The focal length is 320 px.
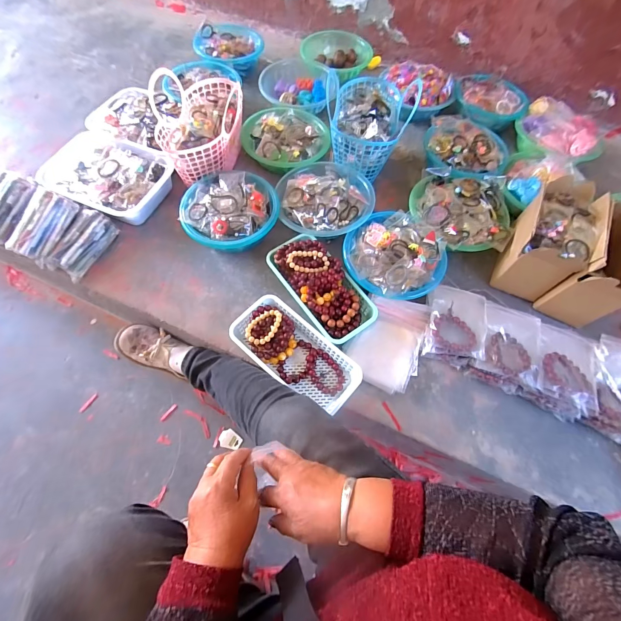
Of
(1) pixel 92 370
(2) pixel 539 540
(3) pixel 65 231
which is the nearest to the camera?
(2) pixel 539 540

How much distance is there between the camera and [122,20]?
1.252 m

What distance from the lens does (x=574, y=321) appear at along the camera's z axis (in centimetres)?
73.1

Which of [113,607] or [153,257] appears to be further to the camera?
[153,257]

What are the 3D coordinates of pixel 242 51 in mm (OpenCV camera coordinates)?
(-226, -860, 1079)

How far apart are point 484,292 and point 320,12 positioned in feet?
3.769

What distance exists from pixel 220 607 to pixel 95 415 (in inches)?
26.33

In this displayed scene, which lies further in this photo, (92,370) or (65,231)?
(92,370)

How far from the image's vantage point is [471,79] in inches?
40.37

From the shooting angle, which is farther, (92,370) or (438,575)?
(92,370)

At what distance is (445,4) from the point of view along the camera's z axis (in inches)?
39.77

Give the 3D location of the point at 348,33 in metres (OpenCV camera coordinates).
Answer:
(0.130, -0.958, 1.123)

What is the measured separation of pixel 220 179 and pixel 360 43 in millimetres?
821

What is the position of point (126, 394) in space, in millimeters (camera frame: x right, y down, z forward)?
(-457, 209, 808)

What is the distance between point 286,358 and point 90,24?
151.8cm

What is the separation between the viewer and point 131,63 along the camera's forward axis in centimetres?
108.8

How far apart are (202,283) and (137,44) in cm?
106.3

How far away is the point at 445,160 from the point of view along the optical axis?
2.821 feet

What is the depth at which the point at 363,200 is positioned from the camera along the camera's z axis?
77.5 cm

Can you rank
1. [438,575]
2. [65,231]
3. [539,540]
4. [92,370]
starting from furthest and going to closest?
[92,370], [65,231], [539,540], [438,575]

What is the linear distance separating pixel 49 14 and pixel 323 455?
6.064ft

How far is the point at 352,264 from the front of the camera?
2.286 ft

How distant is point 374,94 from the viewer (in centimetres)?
85.2
